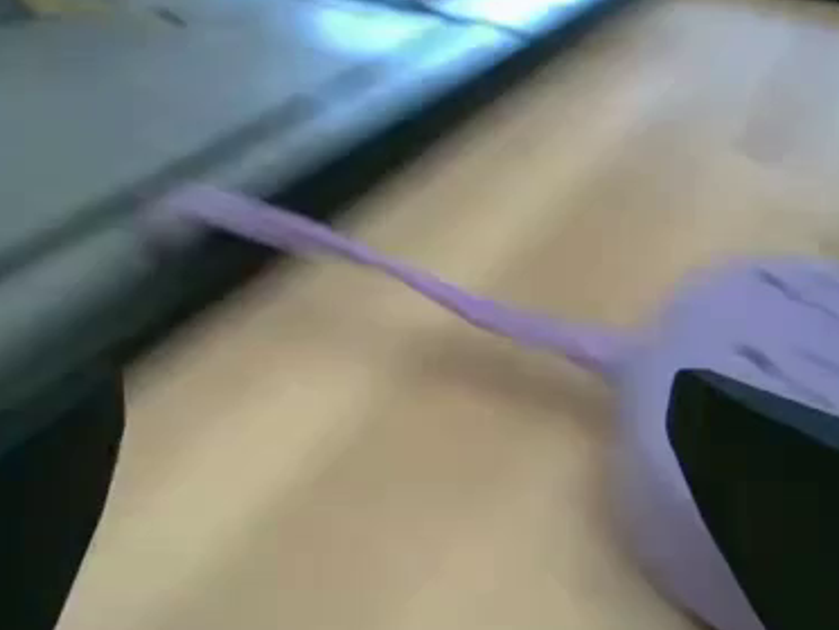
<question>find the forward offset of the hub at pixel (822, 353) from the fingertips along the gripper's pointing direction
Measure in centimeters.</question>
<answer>approximately 7cm</answer>
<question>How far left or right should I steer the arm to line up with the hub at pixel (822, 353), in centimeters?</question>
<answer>12cm to the right</answer>
